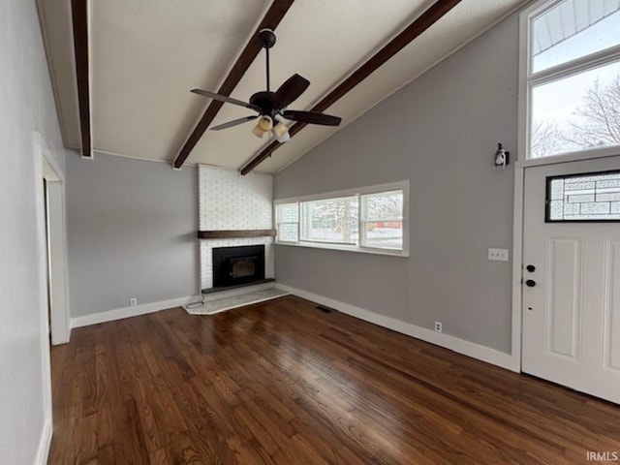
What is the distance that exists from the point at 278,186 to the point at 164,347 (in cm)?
367

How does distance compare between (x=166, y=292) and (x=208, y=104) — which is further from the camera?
(x=166, y=292)

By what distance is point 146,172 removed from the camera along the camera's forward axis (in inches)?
173

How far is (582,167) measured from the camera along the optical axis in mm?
2244

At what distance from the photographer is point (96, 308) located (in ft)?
13.1

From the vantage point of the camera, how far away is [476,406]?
215cm

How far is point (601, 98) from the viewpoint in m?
2.22

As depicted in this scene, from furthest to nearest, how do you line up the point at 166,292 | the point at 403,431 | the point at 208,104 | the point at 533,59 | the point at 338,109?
1. the point at 166,292
2. the point at 338,109
3. the point at 208,104
4. the point at 533,59
5. the point at 403,431

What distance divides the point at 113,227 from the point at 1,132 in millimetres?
3506

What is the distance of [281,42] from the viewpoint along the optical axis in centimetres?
262

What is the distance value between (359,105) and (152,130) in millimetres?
2920

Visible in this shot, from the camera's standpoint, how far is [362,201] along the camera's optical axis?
4.14 metres

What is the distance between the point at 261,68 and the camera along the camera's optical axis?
2883mm

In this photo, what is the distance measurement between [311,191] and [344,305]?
213cm

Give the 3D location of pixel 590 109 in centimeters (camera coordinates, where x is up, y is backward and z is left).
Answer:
(104, -226, -239)

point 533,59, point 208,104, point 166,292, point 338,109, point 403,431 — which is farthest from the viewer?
point 166,292

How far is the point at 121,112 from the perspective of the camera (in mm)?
3258

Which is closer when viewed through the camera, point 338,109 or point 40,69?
point 40,69

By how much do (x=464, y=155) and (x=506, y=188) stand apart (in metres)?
0.55

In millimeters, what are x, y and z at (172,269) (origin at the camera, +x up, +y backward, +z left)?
(-659, -4688, 2422)

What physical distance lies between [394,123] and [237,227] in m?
3.46

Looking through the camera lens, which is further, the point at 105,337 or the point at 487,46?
the point at 105,337

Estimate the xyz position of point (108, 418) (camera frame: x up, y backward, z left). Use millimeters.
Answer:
(-1437, -2045, 1549)
